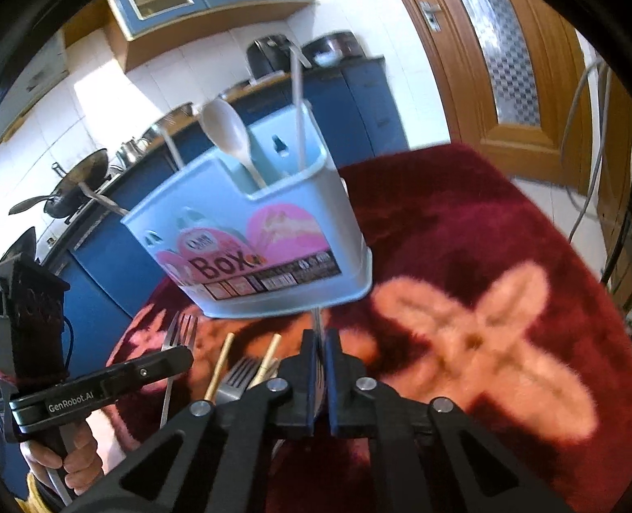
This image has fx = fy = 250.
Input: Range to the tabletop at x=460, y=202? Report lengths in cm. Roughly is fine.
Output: It's 23 centimetres away.
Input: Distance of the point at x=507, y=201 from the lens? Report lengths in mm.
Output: Its depth is about 197 millimetres.
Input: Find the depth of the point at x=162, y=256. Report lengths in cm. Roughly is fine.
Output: Roughly 20 centimetres from the viewpoint.
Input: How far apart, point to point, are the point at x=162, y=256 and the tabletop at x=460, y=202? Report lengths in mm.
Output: About 296 millimetres, straight-line.
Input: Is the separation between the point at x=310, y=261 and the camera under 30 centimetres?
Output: yep
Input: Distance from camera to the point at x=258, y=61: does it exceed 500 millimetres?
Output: yep
